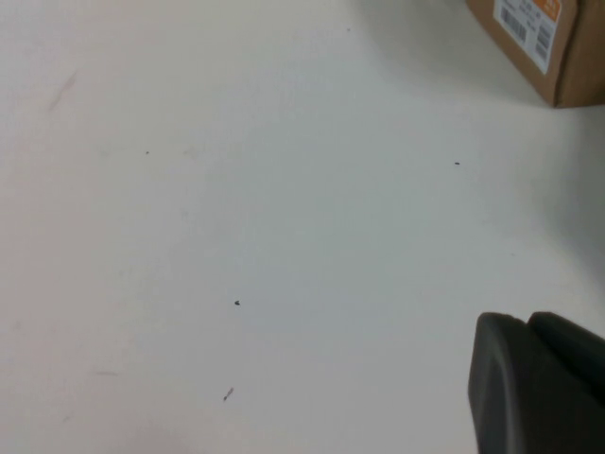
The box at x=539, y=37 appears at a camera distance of 0.305 meters.
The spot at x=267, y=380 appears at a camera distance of 0.236 meters.
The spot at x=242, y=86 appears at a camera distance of 0.366 meters.
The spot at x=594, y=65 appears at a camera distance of 0.289 meters.
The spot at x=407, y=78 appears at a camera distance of 0.352 meters.
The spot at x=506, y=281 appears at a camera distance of 0.253 meters.
